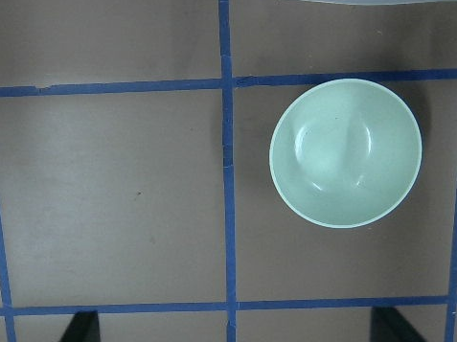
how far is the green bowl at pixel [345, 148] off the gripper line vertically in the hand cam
Go 36 mm up.
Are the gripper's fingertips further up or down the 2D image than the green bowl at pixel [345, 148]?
In the 2D image, the gripper's fingertips appear further down.
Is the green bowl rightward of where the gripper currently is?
Yes.
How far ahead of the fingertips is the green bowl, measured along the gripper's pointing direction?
Roughly 292 mm.
